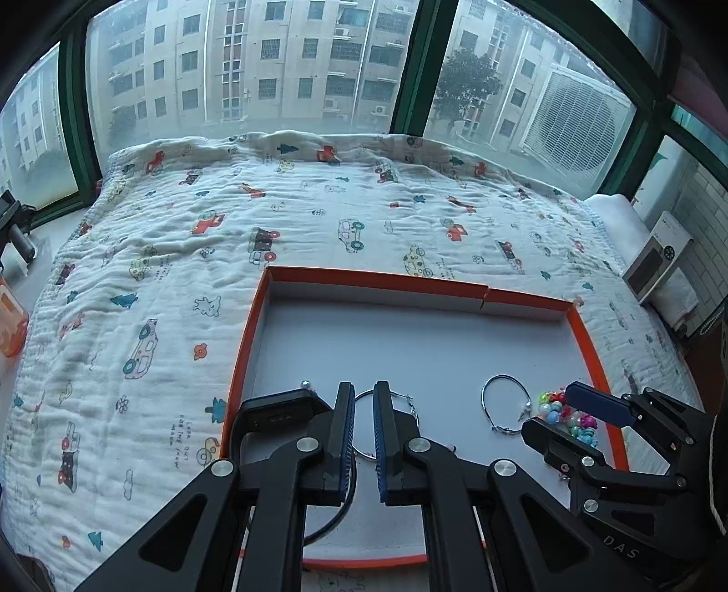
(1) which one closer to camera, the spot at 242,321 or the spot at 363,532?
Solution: The spot at 363,532.
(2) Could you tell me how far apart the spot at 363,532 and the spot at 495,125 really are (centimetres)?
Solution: 62.0 cm.
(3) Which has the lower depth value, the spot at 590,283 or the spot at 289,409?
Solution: The spot at 289,409.
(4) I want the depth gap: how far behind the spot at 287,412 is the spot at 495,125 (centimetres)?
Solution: 25.4 cm.
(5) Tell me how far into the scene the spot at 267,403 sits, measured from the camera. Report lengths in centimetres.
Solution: 14.5 cm.
